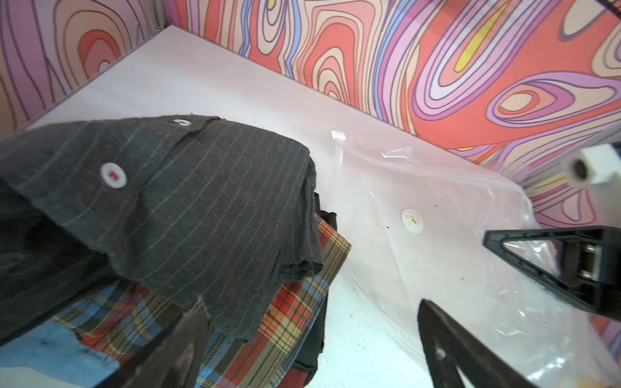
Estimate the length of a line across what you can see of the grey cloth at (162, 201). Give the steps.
Actual size ≈ 12.7 cm
Opposite edges: (124, 276), (206, 117)
Size in pixels = sqrt((206 - 124)^2 + (276 - 117)^2) = 179 px
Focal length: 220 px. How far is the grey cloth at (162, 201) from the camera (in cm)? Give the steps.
Distance from the camera = focal length * actual size / size in pixels = 220 * 12.7 / 179 = 15.6 cm
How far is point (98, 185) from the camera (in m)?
0.10
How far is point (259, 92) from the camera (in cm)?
53.3
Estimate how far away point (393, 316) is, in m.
0.36
